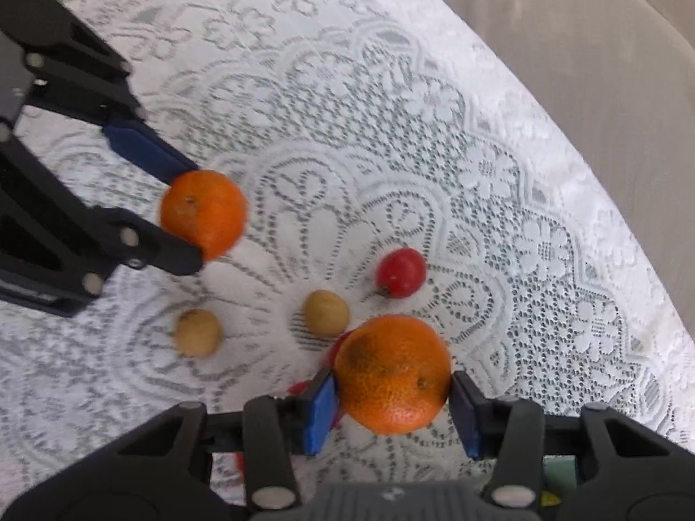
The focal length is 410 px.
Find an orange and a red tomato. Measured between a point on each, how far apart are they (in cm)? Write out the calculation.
Orange: pixel (392, 369), depth: about 13.2 cm
Red tomato: pixel (401, 273), depth: about 23.7 cm
Gap in the image plane: about 3.4 cm
Depth gap = 23.7 - 13.2 = 10.5 cm
Distance = sqrt(gap in the image plane^2 + depth gap^2) = sqrt(3.4^2 + 10.5^2) = 11.0 cm
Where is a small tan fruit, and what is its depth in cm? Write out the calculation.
Pixel: (325, 310)
Edges: (303, 313), (349, 313)
Span in pixels = 349 - 303 = 46 px
True span: about 2.6 cm
Depth = focal length * true span / span in pixels = 410 * 2.6 / 46 = 23.2 cm
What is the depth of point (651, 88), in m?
0.424
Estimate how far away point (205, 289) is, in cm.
22.6
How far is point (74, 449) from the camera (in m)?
0.173
